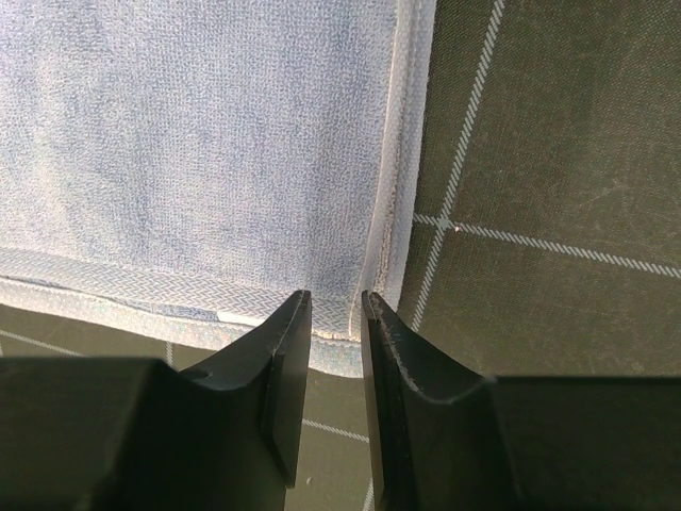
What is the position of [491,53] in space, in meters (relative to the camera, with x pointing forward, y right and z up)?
(0.125, 0.045, 0.061)

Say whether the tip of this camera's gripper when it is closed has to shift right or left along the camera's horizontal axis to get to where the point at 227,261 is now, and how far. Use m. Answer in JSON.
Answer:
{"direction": "left", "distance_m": 0.043}

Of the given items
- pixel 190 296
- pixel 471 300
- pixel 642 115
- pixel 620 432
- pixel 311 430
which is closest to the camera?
pixel 620 432

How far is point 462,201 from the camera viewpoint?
14.3 cm

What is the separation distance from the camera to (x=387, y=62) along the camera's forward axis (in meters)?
0.128

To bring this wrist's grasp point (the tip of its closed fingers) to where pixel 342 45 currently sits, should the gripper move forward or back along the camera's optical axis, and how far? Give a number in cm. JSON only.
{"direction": "back", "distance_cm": 1.9}

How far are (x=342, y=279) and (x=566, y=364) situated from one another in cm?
9.0

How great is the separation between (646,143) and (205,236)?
6.02 inches

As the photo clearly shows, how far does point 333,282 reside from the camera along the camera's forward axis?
0.519 feet

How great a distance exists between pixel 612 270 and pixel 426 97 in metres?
0.086

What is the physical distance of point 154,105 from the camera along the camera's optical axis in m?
0.149

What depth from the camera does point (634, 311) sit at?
0.143 meters

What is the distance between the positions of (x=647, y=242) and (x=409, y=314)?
3.28 inches

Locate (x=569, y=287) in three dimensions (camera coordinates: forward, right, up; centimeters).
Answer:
(14.5, 8.0, -1.2)

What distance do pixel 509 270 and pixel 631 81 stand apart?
0.221 feet

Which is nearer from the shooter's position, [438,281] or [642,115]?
[642,115]

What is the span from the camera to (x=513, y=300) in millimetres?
151

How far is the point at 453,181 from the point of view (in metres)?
0.141

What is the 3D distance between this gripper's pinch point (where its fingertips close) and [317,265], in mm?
17

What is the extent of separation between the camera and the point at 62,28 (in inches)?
5.80

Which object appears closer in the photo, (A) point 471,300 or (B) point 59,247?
(A) point 471,300

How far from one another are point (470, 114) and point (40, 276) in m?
0.196

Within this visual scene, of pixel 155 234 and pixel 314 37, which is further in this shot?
pixel 155 234

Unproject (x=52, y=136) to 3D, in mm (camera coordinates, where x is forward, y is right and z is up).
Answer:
(161, -113, 46)

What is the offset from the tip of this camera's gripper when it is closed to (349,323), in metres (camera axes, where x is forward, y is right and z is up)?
(0.014, 0.006, -0.009)

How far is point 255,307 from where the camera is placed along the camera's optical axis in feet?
0.557

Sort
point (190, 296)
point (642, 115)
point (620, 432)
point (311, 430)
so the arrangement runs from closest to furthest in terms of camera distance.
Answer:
point (620, 432)
point (642, 115)
point (190, 296)
point (311, 430)
